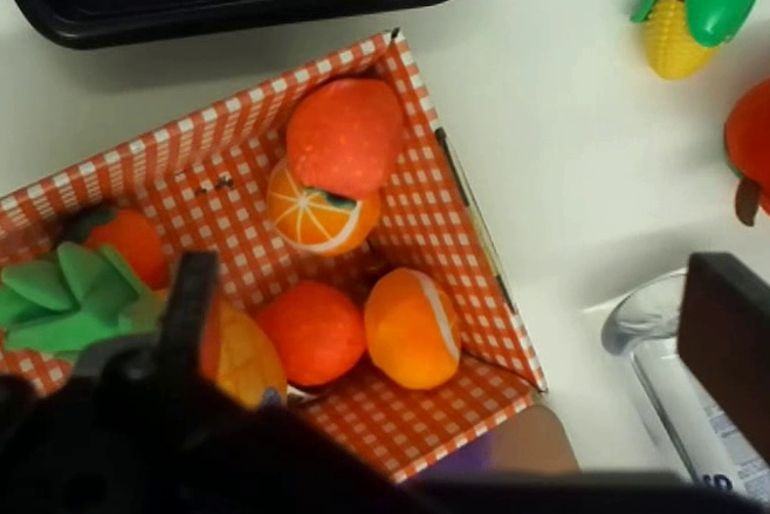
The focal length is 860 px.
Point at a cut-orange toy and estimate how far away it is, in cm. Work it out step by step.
Location: (321, 220)
Opposite edges: (266, 196), (370, 232)
Size in pixels = √((370 - 266)² + (232 - 196)²) = 110 px
True size ≈ 5.3 cm
Depth = focal length × true size / size in pixels = 860 × 5.3 / 110 = 41.4 cm
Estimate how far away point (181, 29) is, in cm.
43.1
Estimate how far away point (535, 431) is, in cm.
45.7
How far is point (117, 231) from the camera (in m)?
0.382
